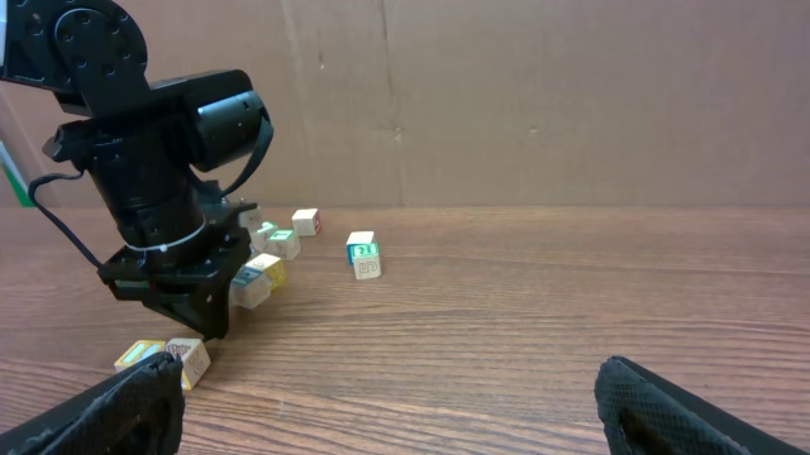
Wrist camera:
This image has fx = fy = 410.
(1) Could you check if the green-faced cube at (x=367, y=264) is to the left or right of the ball-marked cube at (x=186, y=348) in this image?
Solution: right
(2) Picture-wise, is the ball-marked cube at (x=186, y=348) up or down from the green-faced cube at (x=367, y=264)?
Solution: down
